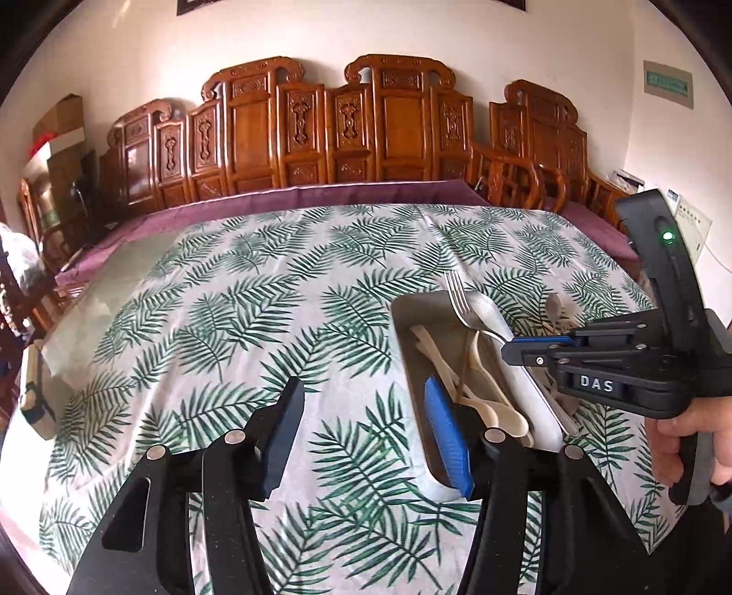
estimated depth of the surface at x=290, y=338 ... 33.2 cm
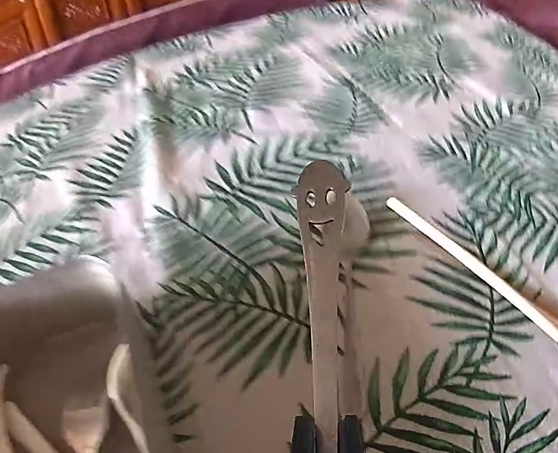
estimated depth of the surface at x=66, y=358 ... 24.4 cm
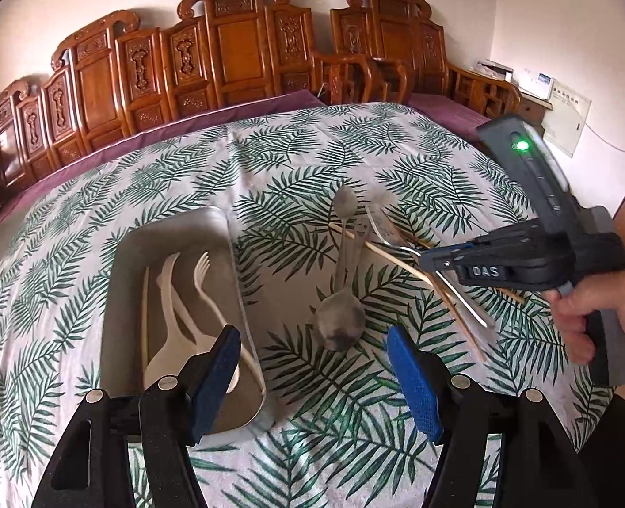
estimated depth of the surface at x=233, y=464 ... 14.6 cm
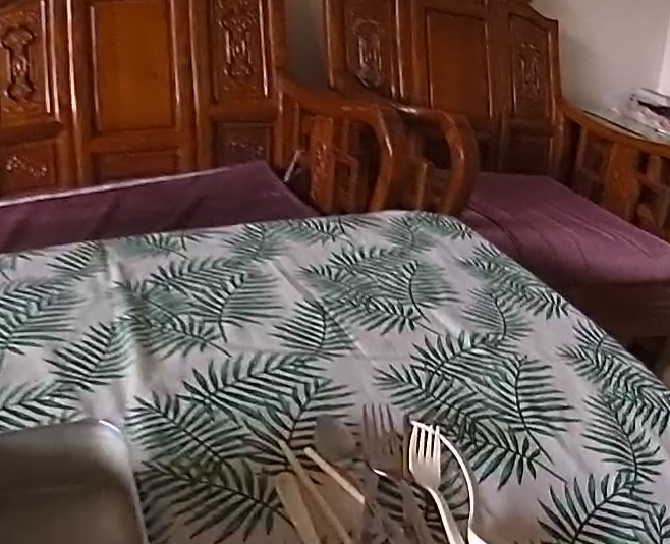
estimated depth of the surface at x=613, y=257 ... 117.4 cm
